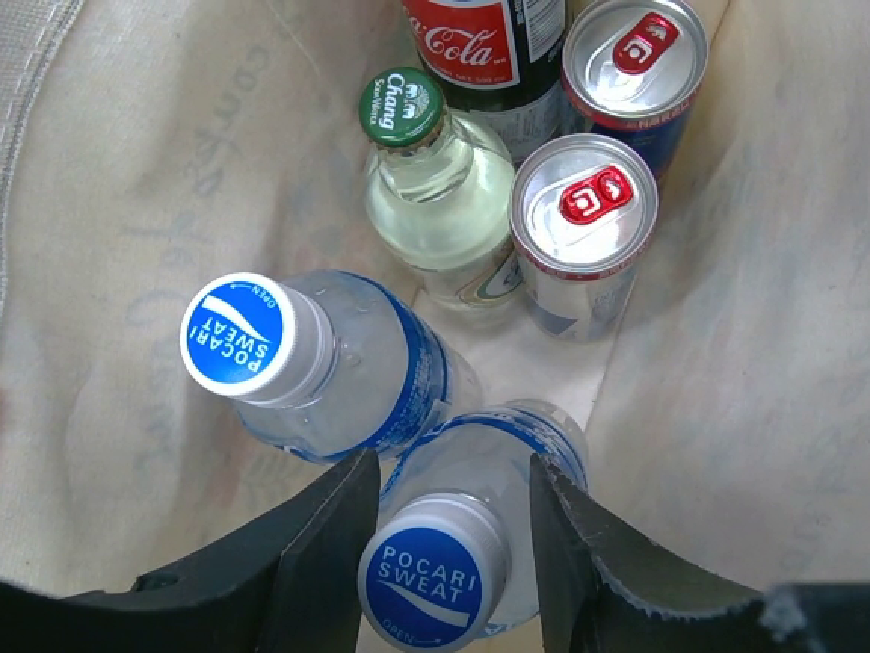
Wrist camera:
Question: Distance of the cola bottle at column 491, row 52 from the gripper fingertips?
Answer: 5.7in

Question: Say how far the tool tip is from the green-capped bottle at column 440, row 173.
Answer: 4.1in

